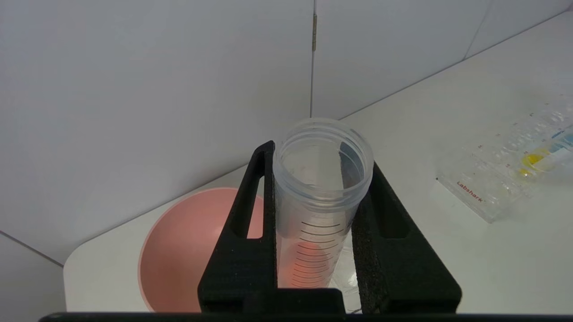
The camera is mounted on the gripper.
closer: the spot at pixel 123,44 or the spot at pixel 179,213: the spot at pixel 123,44
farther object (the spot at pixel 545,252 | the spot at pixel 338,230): the spot at pixel 545,252
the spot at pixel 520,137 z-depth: 379 mm
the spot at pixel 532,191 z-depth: 400 mm
